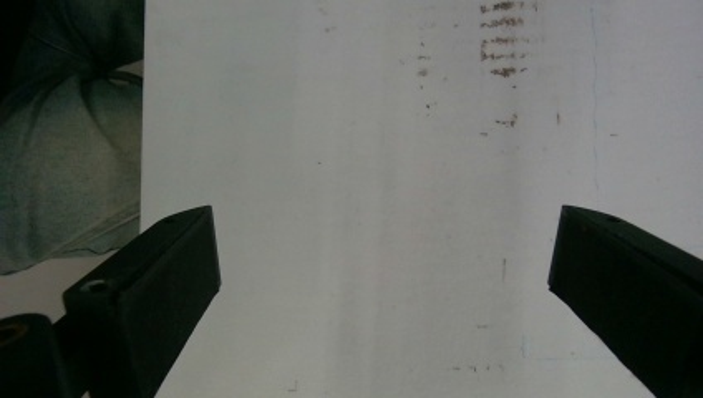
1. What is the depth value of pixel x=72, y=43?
~15.4 inches
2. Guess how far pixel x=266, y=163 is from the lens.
~9.3 inches
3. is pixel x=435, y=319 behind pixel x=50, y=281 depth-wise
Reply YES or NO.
NO
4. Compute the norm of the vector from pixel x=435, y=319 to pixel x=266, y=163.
~5.9 inches
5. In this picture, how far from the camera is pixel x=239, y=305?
~9.2 inches
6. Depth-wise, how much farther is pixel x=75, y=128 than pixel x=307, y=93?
~3.6 inches
